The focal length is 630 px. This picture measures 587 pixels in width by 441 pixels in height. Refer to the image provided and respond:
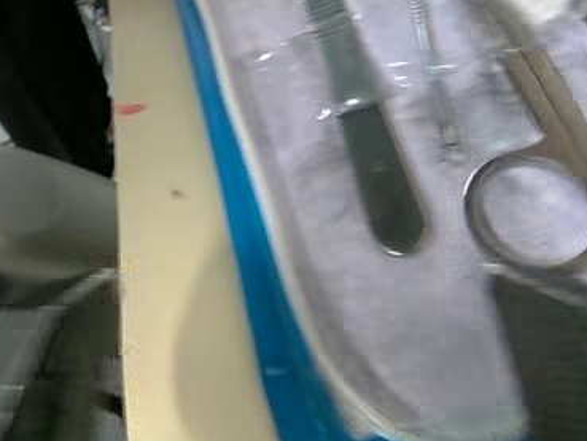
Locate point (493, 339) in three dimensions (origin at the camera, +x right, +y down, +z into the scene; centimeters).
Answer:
(3.3, 2.0, 10.4)

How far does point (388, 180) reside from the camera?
12.7 centimetres

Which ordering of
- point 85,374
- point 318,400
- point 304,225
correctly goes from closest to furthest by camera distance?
point 85,374 → point 318,400 → point 304,225

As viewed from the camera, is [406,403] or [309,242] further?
[309,242]

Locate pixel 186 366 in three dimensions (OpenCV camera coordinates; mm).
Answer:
(-20, 28, 115)

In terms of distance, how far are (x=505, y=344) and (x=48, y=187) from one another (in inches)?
11.44

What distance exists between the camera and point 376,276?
0.12 m

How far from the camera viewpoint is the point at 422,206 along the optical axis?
0.12 metres

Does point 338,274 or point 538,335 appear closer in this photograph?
point 538,335

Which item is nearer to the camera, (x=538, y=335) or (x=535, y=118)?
(x=538, y=335)

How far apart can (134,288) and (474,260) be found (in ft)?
0.22

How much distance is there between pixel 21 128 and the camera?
881 millimetres

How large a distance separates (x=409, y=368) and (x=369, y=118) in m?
0.06

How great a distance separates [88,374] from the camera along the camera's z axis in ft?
0.29

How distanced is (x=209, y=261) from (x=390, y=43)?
6.7cm

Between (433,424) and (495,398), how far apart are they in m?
0.01

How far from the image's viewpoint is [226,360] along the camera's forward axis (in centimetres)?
11.4

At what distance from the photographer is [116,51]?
0.595 feet

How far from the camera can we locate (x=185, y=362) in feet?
0.38

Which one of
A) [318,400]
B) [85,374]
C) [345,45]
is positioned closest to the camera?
[85,374]

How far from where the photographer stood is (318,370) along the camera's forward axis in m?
0.11

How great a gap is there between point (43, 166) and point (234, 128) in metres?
0.23

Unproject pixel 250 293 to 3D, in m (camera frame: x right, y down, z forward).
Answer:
(-0.009, 0.014, 0.122)
